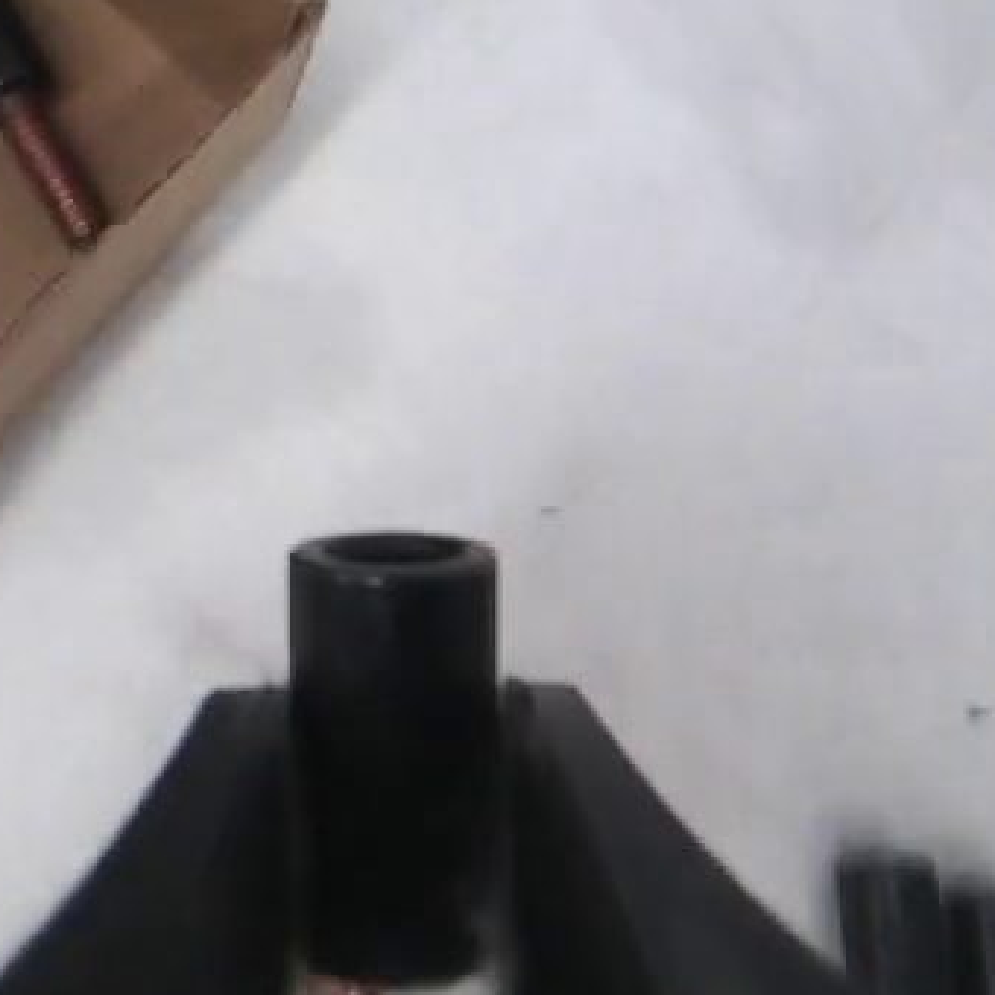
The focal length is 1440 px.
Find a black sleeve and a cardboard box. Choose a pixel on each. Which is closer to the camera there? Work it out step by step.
Black sleeve: at (396, 765), depth ≈ 10.5 cm
Cardboard box: at (27, 361), depth ≈ 22.2 cm
Depths: 10.5 < 22.2
Closer: black sleeve
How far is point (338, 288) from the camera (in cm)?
26.1
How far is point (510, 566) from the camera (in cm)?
26.1
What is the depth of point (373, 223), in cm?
26.4
